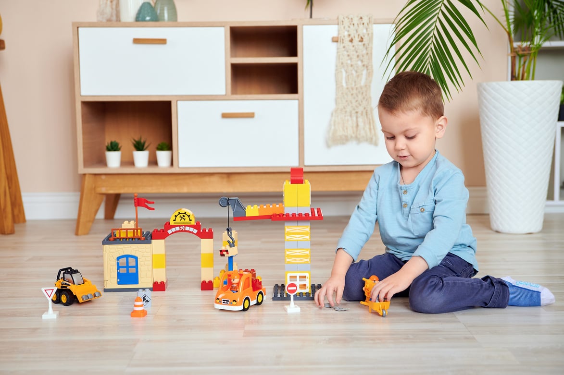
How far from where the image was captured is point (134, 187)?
207 cm

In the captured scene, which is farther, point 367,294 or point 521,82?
point 521,82

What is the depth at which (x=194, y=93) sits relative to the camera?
2002mm

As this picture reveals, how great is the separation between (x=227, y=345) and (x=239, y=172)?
3.75 ft

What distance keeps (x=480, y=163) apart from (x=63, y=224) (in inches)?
70.8

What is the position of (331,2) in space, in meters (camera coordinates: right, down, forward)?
(0.21, -0.78, 2.33)

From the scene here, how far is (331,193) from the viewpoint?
247cm

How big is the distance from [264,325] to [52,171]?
1684 millimetres

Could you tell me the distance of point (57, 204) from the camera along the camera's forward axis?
2.42 m

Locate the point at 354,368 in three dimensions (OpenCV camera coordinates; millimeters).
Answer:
(114, 283, 867)

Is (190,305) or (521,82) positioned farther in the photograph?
(521,82)

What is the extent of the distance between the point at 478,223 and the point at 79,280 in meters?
1.57

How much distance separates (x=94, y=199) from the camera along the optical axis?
206 centimetres

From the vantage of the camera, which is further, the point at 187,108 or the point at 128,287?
the point at 187,108

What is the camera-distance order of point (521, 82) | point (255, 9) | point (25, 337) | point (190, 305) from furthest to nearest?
point (255, 9), point (521, 82), point (190, 305), point (25, 337)

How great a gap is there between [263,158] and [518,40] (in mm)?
1336

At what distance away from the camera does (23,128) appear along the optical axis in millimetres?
2385

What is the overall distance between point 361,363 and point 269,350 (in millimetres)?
161

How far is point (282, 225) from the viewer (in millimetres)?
2242

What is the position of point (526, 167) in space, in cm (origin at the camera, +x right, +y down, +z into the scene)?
(86, -7, 194)

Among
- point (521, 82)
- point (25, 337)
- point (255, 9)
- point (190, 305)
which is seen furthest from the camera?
point (255, 9)

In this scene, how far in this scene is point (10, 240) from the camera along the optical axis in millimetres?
1994

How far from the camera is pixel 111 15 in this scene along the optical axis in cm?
207
